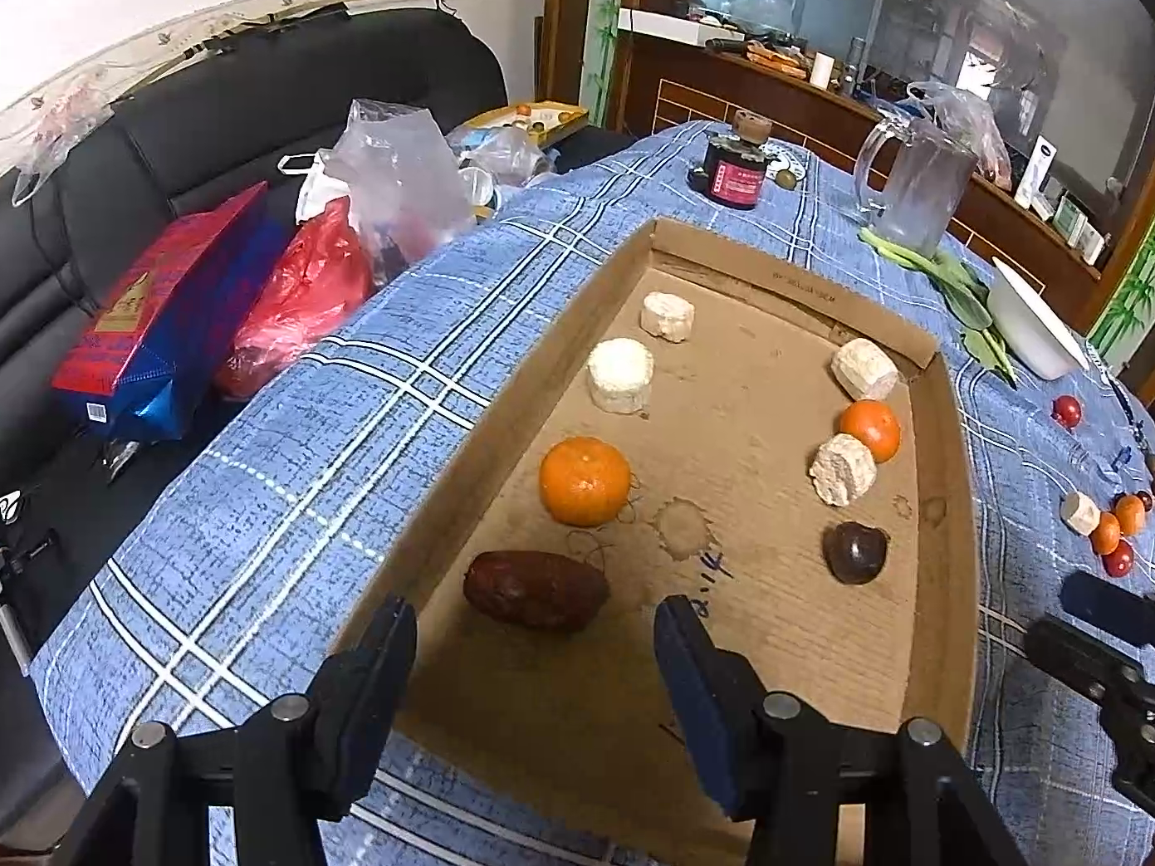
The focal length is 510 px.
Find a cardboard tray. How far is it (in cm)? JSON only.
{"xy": [564, 724], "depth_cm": 15.1}
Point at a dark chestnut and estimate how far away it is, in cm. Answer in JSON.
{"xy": [854, 548], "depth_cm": 17.4}
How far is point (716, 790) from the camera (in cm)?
6.5
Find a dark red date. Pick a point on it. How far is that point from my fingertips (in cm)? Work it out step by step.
Where the fingertips would meet: at (535, 603), depth ≈ 13.1 cm
Dark red date: at (531, 589), depth ≈ 15.5 cm
Ahead = object depth - fingertip depth = 15.5 - 13.1 = 2.4 cm
Right of the fingertips ≈ -0.1 cm
Down from the fingertips ≈ 0.2 cm
Straight-line distance = sqrt(ahead^2 + right^2 + down^2) = sqrt(2.4^2 + (-0.1)^2 + 0.2^2) = 2.4 cm
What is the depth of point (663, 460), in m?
0.214
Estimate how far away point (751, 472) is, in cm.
21.3
